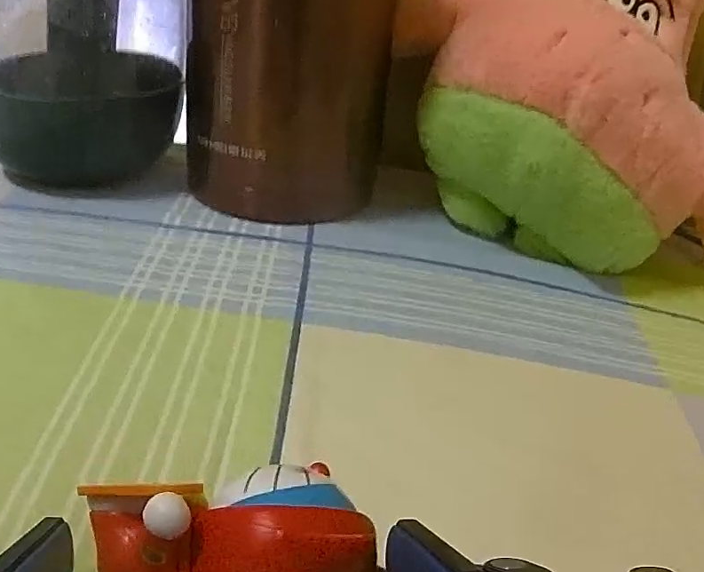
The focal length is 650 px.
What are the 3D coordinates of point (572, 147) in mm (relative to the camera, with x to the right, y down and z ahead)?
(107, -68, 306)

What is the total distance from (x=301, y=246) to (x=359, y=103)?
84mm

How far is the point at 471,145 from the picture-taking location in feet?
1.105

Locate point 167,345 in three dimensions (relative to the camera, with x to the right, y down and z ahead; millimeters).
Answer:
(-70, 22, 244)

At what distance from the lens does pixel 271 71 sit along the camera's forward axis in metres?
0.318

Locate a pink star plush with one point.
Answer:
(578, 104)

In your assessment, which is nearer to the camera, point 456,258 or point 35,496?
point 35,496

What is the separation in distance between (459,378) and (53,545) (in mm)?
177

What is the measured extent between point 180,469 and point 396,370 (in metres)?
0.095

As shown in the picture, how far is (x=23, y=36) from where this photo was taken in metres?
0.327

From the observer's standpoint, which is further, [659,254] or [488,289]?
[659,254]

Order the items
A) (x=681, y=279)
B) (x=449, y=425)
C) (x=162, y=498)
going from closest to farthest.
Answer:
(x=162, y=498)
(x=449, y=425)
(x=681, y=279)

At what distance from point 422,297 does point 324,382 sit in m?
0.083

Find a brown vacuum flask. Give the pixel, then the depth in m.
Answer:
(289,42), 0.312 m

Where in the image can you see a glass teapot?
[81,51]

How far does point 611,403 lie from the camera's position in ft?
0.845

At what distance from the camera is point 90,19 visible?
0.333 m

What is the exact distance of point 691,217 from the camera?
342 millimetres

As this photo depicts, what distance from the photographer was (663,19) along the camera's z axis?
1.087ft

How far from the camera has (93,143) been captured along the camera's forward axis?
13.21 inches
